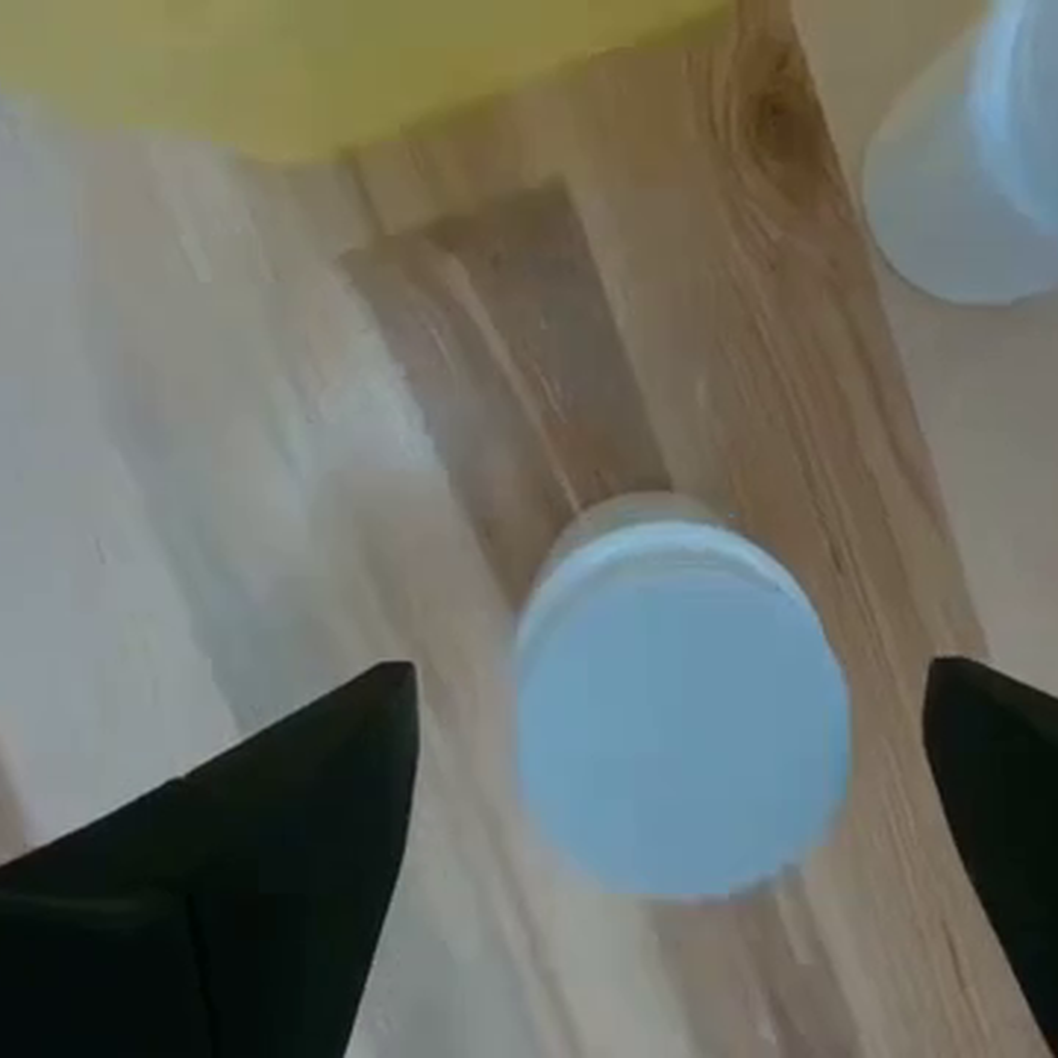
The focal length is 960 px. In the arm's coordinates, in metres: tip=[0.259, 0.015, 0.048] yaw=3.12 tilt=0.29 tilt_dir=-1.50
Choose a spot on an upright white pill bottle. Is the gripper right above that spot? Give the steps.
Upright white pill bottle: at (677, 739)
Going straight down, the gripper lands at: (682, 704)
Gap right in the image ~ -0.001 m
Gap up in the image ~ 0.000 m
Image right, in the arm's axes = (cos(yaw), sin(yaw)) = (cos(3.12), sin(3.12)) = (-1.000, 0.022)
Image up, in the arm's axes = (-sin(yaw), cos(yaw)) = (-0.022, -1.000)
Move = gap right * image right + gap up * image up = -0.001 * (-1.000, 0.022) + 0.000 * (-0.022, -1.000) = (0.001, 0.000) m
Target = tip + move = (0.259, 0.015) + (0.001, 0.000) = (0.260, 0.015) m
Distance to move = sqrt(0.001**2 + 0.000**2) = 0.001 m
Lined up (within 0.02 m)? 0.001 < 0.02, so yes
